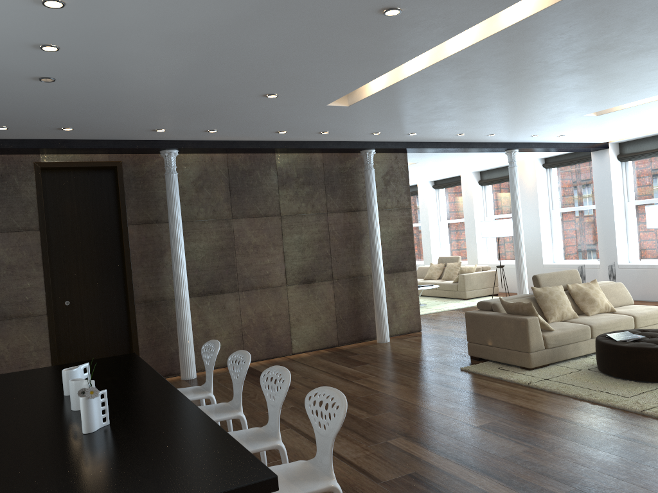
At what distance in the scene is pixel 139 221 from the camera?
285 inches

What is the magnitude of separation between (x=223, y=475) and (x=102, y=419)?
1100mm

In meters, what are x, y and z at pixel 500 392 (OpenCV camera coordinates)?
(1.65, 1.41, 5.50)

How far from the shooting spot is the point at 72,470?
241 cm

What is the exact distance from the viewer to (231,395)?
622 centimetres

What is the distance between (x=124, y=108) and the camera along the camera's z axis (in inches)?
211

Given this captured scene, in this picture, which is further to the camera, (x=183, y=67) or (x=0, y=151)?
(x=0, y=151)

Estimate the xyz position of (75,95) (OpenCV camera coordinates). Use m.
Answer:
(-2.13, -1.27, 4.78)

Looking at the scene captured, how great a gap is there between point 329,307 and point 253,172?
227 cm

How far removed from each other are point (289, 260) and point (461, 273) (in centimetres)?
578

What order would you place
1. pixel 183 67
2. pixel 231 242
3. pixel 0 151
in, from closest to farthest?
1. pixel 183 67
2. pixel 0 151
3. pixel 231 242

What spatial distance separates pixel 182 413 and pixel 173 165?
4.63m

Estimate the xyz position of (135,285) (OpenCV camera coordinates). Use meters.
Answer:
(-2.44, 0.49, 7.20)

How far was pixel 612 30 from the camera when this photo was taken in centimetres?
426

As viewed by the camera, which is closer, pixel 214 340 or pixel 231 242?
pixel 214 340

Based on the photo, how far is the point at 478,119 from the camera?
24.2 ft

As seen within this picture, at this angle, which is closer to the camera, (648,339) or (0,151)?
(648,339)

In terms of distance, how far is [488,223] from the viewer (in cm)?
1213

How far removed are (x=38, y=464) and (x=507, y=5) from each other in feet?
11.9

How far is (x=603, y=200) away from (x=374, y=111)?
6735 millimetres

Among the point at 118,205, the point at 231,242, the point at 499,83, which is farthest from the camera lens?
the point at 231,242

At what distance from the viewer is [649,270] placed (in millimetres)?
10313

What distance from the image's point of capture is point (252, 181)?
7956mm
